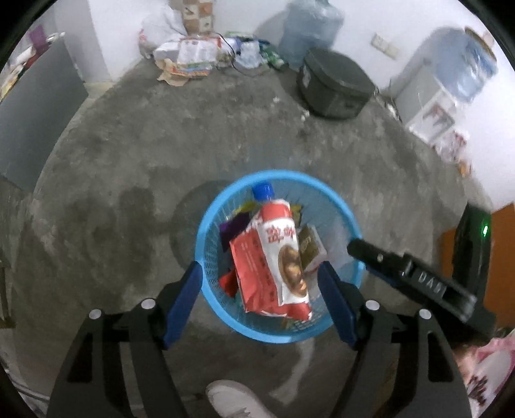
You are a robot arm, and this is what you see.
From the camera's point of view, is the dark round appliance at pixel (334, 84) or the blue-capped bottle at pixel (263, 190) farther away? the dark round appliance
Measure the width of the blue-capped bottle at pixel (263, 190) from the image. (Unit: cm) 3.1 centimetres
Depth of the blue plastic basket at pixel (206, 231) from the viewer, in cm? 25.9 centimetres
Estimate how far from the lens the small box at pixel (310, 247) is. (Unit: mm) 324 millimetres
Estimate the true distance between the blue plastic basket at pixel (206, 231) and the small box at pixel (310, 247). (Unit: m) 0.175 metres
